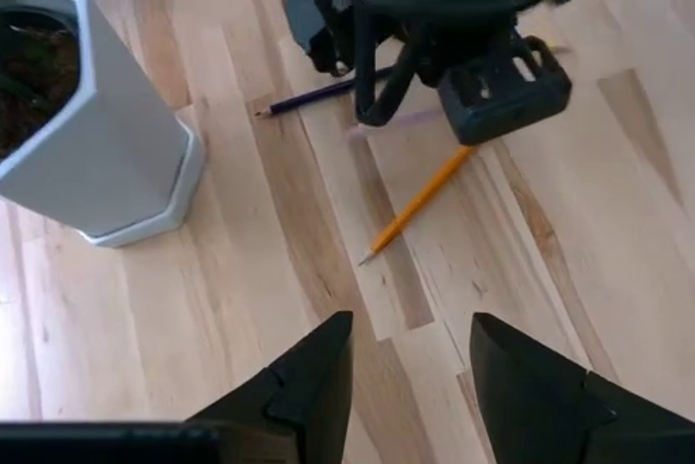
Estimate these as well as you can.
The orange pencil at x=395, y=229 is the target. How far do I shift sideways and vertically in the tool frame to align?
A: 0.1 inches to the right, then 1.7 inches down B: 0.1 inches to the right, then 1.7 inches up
A: 0.1 inches to the right, then 1.7 inches down
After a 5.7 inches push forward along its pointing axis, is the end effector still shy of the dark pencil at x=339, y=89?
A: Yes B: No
A: Yes
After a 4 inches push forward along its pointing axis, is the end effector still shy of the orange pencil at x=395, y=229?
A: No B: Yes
B: Yes
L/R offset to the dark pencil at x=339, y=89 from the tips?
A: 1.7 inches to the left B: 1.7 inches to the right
A: 1.7 inches to the left
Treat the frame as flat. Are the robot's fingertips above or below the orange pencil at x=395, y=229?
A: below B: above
A: below
